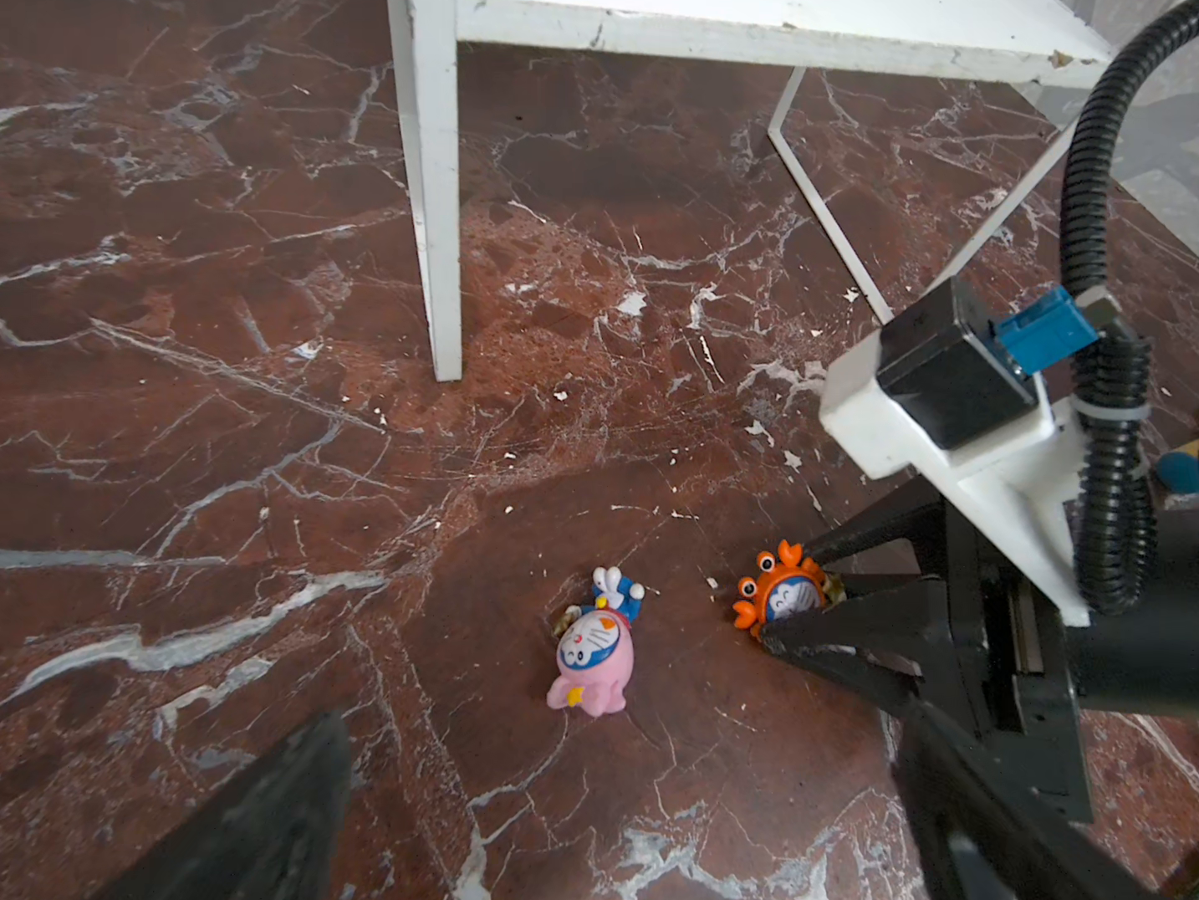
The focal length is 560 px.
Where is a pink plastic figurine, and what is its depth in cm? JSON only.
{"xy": [594, 643], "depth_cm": 20.7}
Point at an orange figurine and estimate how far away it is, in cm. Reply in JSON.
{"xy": [789, 591], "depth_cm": 23.5}
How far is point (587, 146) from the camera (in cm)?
40.3
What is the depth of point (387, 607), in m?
0.224
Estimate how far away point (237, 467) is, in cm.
23.9
